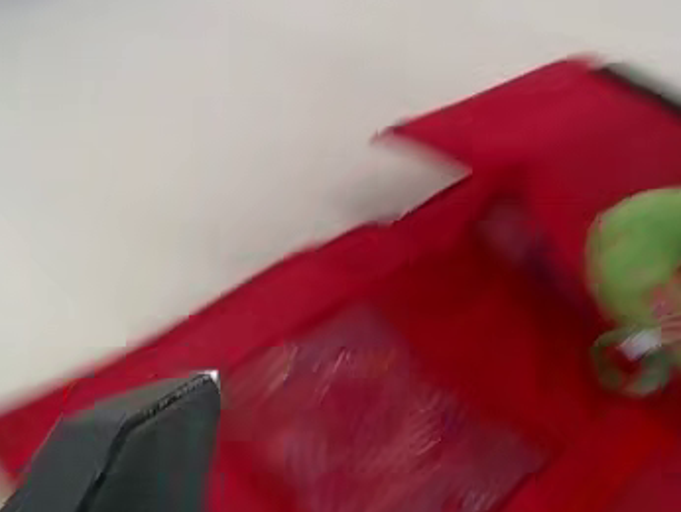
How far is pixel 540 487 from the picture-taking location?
0.758ft

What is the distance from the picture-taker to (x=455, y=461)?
237mm

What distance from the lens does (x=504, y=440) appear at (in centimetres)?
24.3

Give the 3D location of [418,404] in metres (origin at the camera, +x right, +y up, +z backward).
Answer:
(0.026, -0.050, -0.253)

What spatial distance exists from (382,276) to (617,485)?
112 mm

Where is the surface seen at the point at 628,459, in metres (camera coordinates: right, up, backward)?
(0.094, -0.067, -0.240)

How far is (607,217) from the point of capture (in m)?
0.25

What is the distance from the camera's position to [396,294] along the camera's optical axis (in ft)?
0.93

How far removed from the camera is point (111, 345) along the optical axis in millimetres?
254

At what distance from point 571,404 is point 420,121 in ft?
0.40

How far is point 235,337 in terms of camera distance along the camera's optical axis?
25.8cm

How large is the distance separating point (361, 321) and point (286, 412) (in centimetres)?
4.7

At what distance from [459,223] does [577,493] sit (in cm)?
12.3

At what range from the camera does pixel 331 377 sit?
25.4 cm

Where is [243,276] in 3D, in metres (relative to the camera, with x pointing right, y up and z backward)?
(-0.034, -0.008, -0.286)

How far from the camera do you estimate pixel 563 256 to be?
0.846 feet
